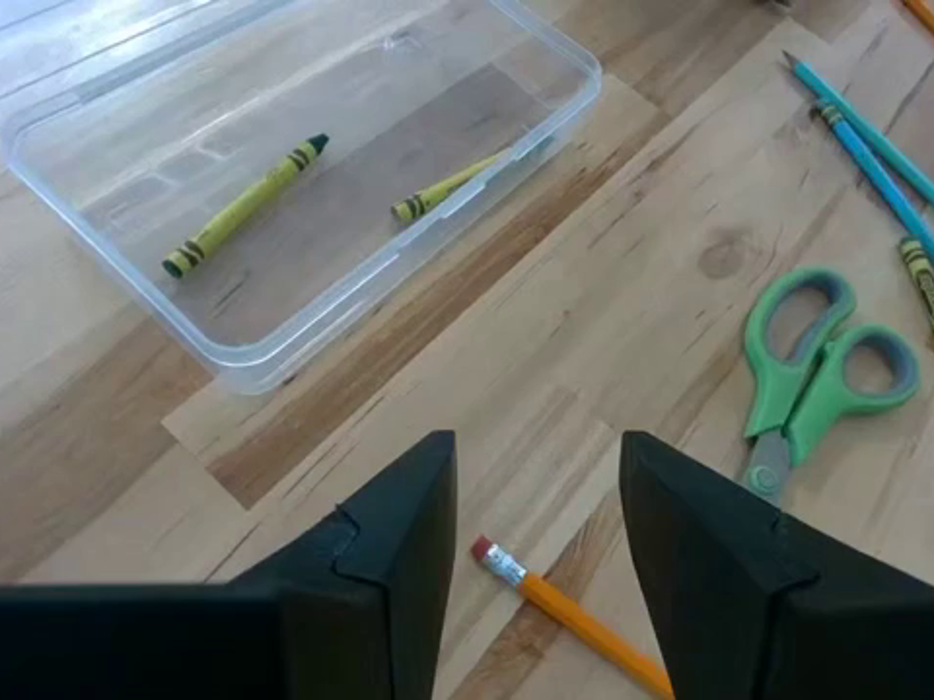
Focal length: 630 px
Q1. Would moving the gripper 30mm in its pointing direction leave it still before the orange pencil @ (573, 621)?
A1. yes

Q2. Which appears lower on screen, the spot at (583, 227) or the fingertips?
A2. the fingertips

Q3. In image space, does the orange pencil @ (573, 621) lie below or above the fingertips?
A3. below

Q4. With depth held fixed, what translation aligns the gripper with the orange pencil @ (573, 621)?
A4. right 17mm, down 98mm

